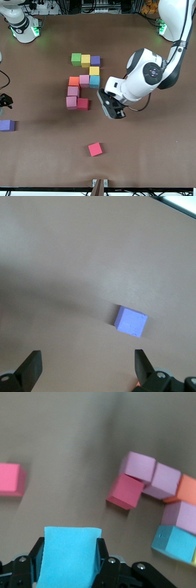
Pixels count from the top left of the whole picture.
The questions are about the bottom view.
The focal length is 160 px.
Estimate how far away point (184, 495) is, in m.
0.367
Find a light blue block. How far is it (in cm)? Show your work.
Location: (68, 555)
Edges: (42, 556), (96, 559)
Apparent size = √((96 − 42)² + (559 − 556)²) = 54 px
True size ≈ 4.7 cm
Depth = focal length × true size / apparent size = 160 × 4.7 / 54 = 13.9 cm
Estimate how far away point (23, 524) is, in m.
0.380
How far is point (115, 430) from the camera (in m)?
0.452
